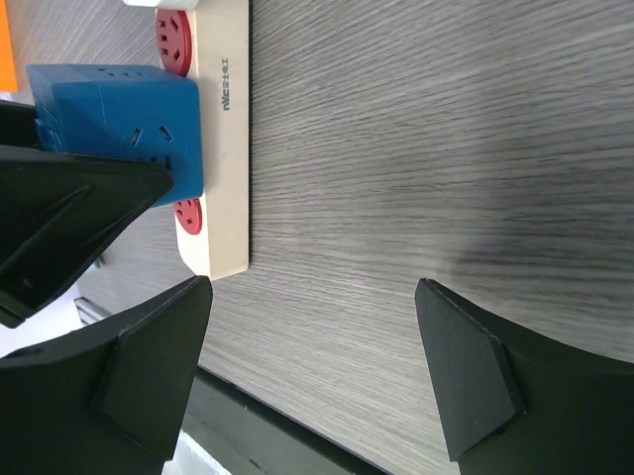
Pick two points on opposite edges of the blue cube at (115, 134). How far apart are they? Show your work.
Physical span ~ 7.1 cm
Opposite edges: (39, 134), (200, 134)
Apparent span = 200 - 39 = 161 px
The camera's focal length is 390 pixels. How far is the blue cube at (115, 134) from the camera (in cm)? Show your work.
Distance = focal length * physical span / apparent span = 390 * 7.1 / 161 = 17.2 cm
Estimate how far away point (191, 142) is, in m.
0.19
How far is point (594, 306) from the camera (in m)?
0.12
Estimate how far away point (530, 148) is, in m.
0.12
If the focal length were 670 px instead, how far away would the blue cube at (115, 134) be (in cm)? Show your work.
Distance = focal length * physical span / apparent span = 670 * 7.1 / 161 = 29.5 cm
